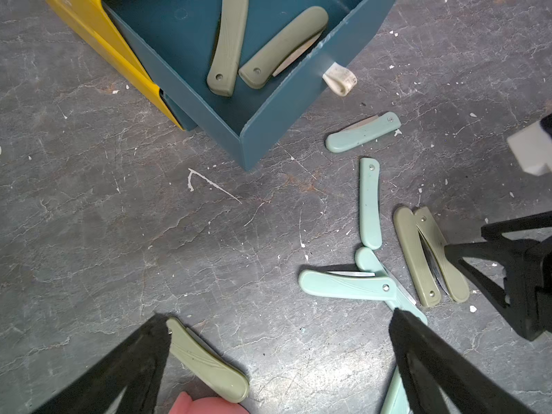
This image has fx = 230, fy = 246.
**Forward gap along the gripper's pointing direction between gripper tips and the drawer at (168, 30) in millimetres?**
176 mm

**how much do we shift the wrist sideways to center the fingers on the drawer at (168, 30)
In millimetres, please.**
left by 97 mm

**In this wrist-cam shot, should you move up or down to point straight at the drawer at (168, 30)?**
up

